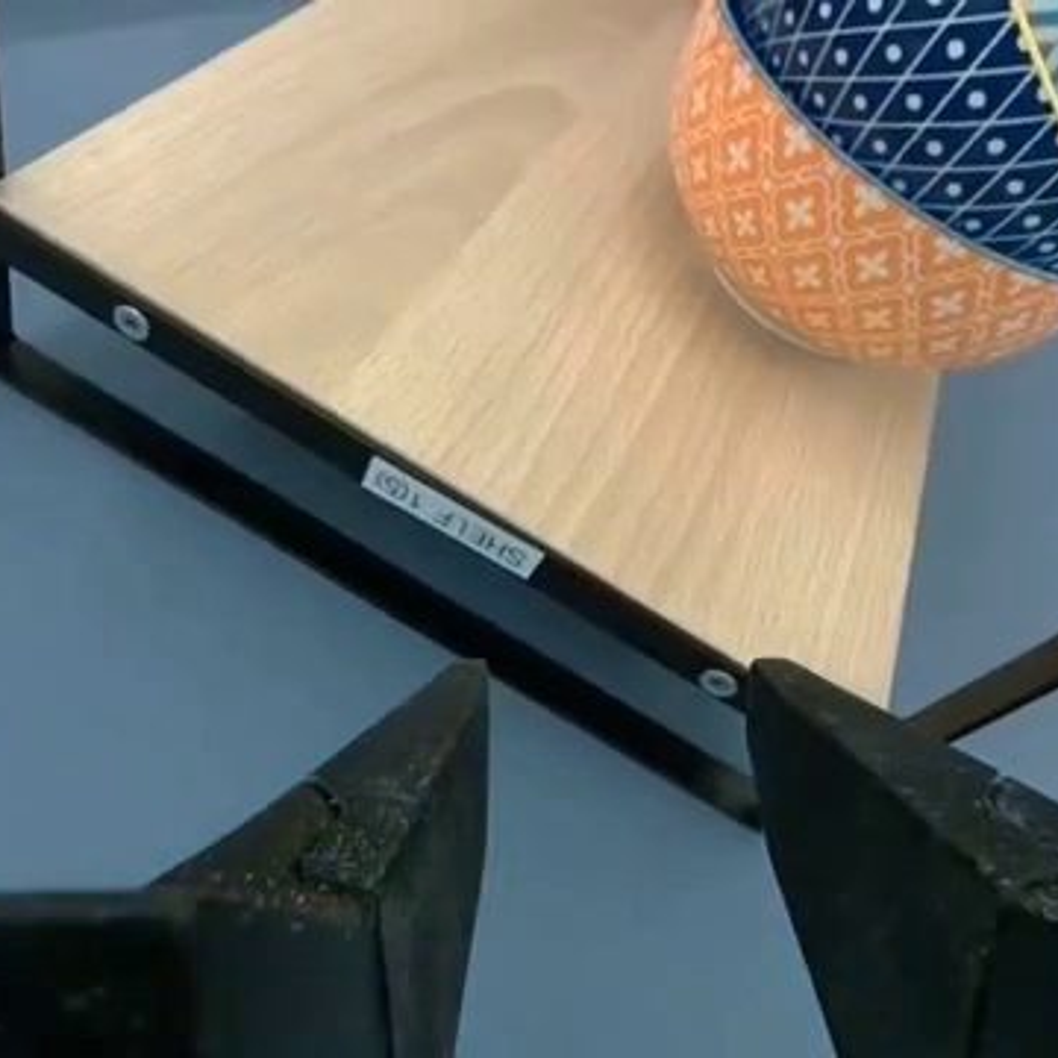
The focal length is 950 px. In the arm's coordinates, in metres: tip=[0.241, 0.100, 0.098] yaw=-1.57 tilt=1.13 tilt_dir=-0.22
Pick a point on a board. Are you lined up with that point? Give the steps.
Board: at (471, 327)
Where the gripper would land, going straight down: (385, 951)
Offset right in the picture ≈ -0.011 m, after correcting for the viewing angle (in raw pixels, the point is right of the landing spot)
Offset up in the picture ≈ 0.109 m
Picture right, in the arm's axes = (cos(yaw), sin(yaw)) = (cos(-1.57), sin(-1.57)) = (0.001, -1.000)
Picture up, in the arm's axes = (-sin(yaw), cos(yaw)) = (1.000, 0.001)
Move = offset right × picture right + offset up × picture up = -0.011 × (0.001, -1.000) + 0.109 × (1.000, 0.001) = (0.109, 0.011) m
Target = tip + move = (0.241, 0.100) + (0.109, 0.011) = (0.350, 0.111) m
Distance to move = √(0.109² + 0.011²) = 0.110 m
Lined up (within 0.02 m)? 0.110 ≥ 0.02, so no
